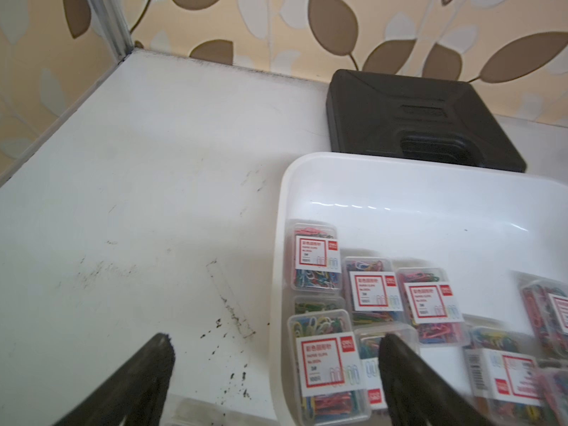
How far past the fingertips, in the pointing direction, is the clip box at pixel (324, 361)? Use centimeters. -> Something like 4.8 cm.
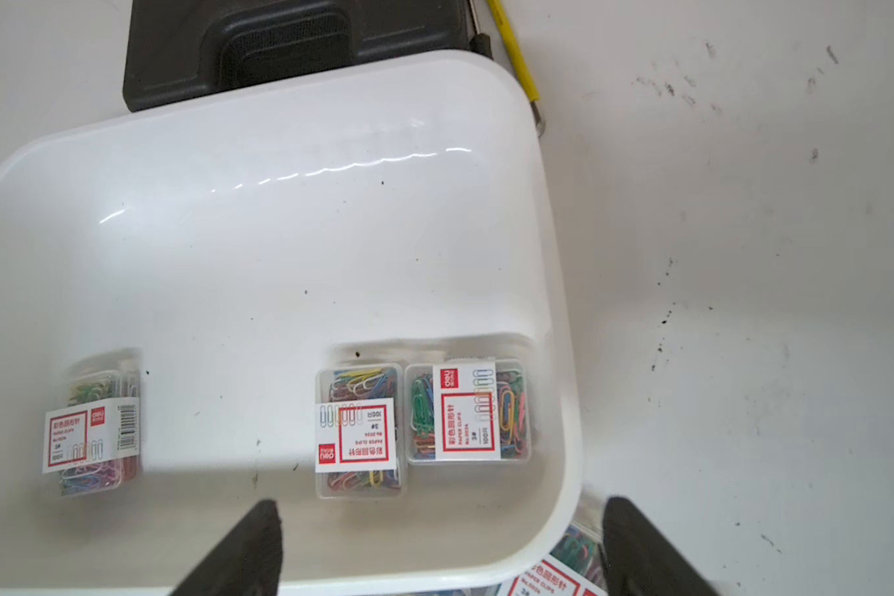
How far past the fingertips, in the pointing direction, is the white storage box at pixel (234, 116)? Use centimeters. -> Something like 22.0 cm.
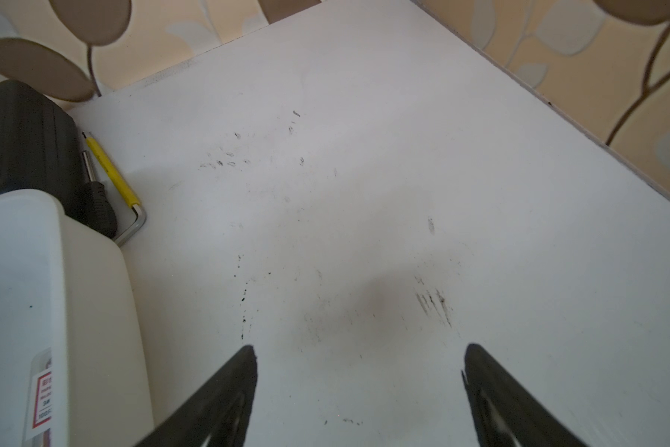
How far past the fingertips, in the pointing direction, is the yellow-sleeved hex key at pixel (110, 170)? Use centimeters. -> Something like 20.3 cm.
